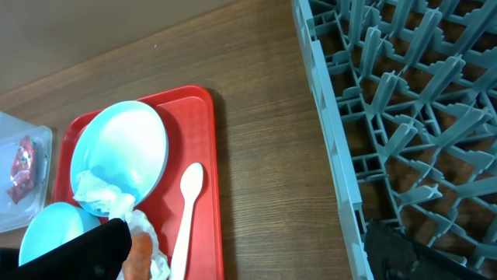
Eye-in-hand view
Left or right: which direction should I push the light blue plate at pixel 121,150 to widen its gap from the photo's centre line?
Answer:
left
If the light blue plate at pixel 121,150 were slid sideways to the farther side edge of the photo, which edge would it reach, left or right?
Answer:
right
